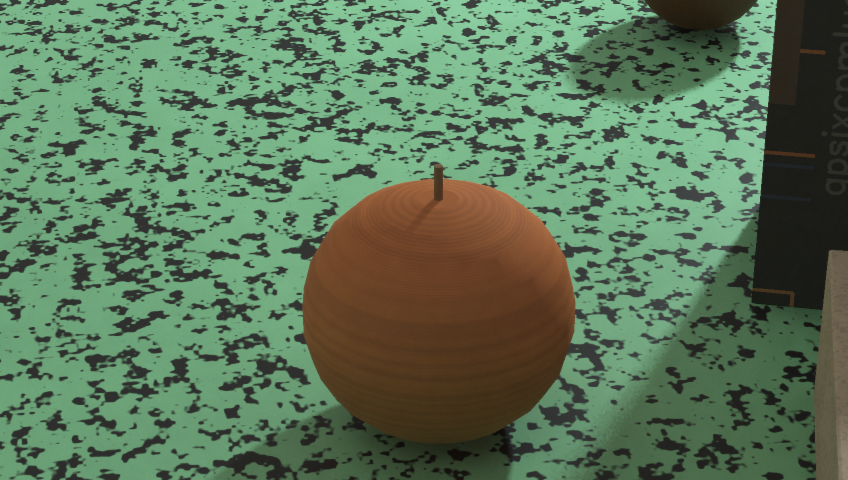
Question: Need depth of the spot at (x=453, y=299) from the camera. In cm, please.
Answer: 53.9cm

Question: Need depth of the spot at (x=395, y=345) from the camera. In cm, please.
Answer: 54.1cm

Question: Need depth of the spot at (x=588, y=319) from the camera. In cm, please.
Answer: 64.1cm

Question: Need depth of the spot at (x=60, y=140) from the camera. In cm, please.
Answer: 75.5cm

Question: Need depth of the spot at (x=100, y=301) from the camera. In cm, please.
Answer: 65.2cm

Question: Need depth of the spot at (x=295, y=338) from the camera. In cm, please.
Answer: 63.2cm

